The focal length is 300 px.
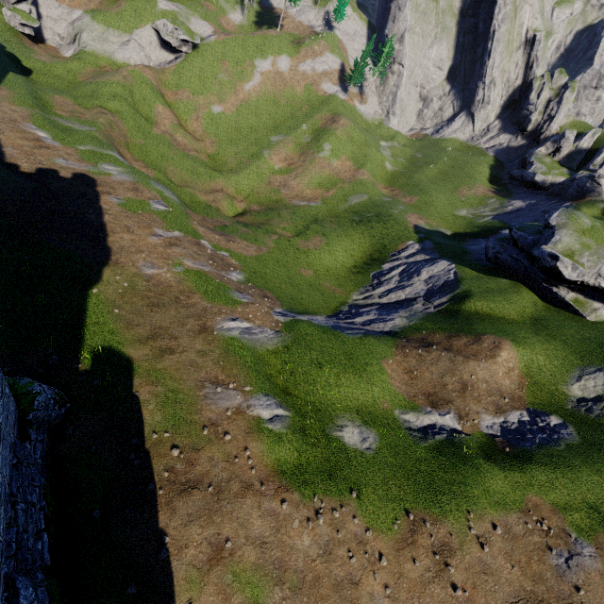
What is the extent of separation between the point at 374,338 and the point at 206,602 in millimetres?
18515

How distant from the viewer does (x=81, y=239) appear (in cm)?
2177

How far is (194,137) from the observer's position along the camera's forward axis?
5019 cm

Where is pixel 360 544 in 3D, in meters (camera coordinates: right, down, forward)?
(2.50, 10.43, 13.02)

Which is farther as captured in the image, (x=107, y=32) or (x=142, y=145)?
(x=107, y=32)

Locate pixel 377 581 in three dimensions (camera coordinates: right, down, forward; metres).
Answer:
(3.05, 11.37, 12.27)

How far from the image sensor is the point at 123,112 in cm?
4131

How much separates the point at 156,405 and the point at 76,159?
27.9 meters

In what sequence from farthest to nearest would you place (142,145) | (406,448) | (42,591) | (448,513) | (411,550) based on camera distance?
(142,145), (406,448), (448,513), (411,550), (42,591)

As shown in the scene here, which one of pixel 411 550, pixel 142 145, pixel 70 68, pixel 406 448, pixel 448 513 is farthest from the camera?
pixel 70 68

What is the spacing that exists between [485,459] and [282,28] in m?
83.4

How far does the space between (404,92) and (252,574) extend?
82.2 m

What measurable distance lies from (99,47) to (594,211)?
75907 millimetres

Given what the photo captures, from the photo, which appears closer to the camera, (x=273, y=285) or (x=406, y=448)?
(x=406, y=448)

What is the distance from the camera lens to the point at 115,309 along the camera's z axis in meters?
18.4

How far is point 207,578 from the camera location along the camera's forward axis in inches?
412

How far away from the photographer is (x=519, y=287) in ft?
100

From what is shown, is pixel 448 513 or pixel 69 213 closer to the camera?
pixel 448 513

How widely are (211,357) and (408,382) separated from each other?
13.9 m

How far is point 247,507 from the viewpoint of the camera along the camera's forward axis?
1241 centimetres

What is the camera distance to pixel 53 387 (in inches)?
536

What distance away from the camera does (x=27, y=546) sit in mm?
8320

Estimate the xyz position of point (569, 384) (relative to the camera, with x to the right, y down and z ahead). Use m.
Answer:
(19.66, 6.07, 22.19)
